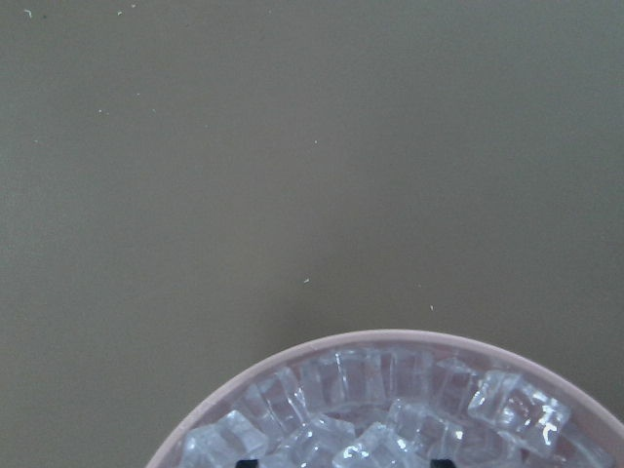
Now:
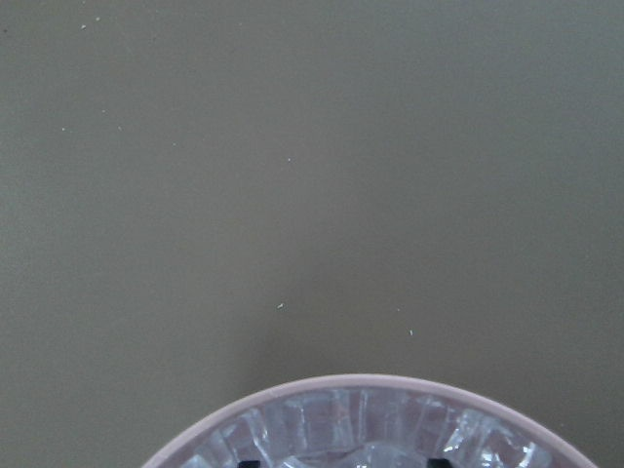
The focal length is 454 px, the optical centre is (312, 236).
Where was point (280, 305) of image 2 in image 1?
[306, 280]
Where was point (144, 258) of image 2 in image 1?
[177, 234]
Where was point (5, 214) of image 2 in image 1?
[43, 191]
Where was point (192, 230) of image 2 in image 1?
[222, 208]
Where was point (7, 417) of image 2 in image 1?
[45, 383]
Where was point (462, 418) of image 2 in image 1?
[484, 381]
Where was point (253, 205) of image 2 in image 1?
[281, 185]
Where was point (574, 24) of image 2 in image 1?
[591, 16]
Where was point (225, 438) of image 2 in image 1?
[262, 392]
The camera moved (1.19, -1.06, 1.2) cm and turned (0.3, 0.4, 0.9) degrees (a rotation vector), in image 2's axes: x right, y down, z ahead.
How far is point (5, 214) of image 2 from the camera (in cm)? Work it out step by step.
Same point in image 1: (43, 191)
Lens distortion: small
Without the rotation = (43, 191) rotated by (-0.3, -0.4, -0.9) degrees = (38, 197)
Shift in x = 38 - 5 = 33 px
Pixels from centre = 38 - 312 = -274 px
Depth = (focal length × move right - pixels from centre × move ahead) / shift = (454 × 1.19 - (-274) × 1.2) / 33 = (540.26 - (-328.8)) / 33 = 869.06 / 33 = 26.3 cm
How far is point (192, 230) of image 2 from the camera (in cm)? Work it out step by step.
Same point in image 1: (222, 208)
Lens distortion: small
Without the rotation = (222, 208) rotated by (-0.3, -0.4, -0.9) degrees = (218, 212)
Shift in x = 218 - 192 = 26 px
Pixels from centre = 218 - 312 = -94 px
Depth = (focal length × move right - pixels from centre × move ahead) / shift = (454 × 1.19 - (-94) × 1.2) / 26 = (540.26 - (-112.8)) / 26 = 653.06 / 26 = 25.1 cm
